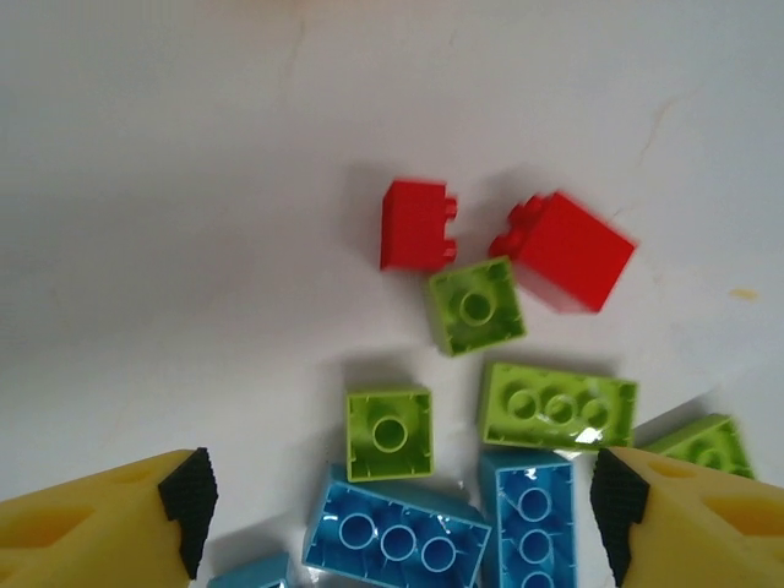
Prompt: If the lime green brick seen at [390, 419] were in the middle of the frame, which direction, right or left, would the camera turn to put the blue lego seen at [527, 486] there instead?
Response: right

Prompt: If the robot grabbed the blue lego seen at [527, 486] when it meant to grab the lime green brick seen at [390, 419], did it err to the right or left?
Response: right

